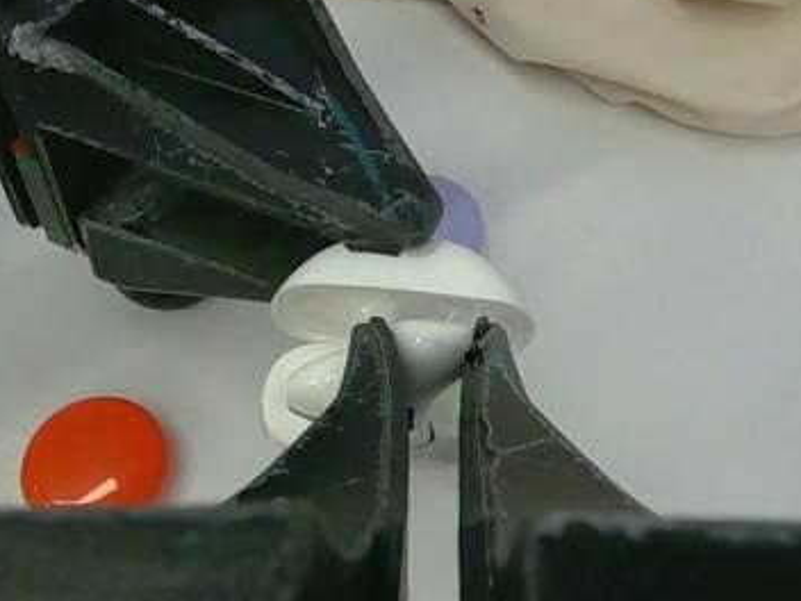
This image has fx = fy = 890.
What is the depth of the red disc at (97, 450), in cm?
29.3
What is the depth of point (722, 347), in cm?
36.9
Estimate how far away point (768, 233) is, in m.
0.41
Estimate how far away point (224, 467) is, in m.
0.32
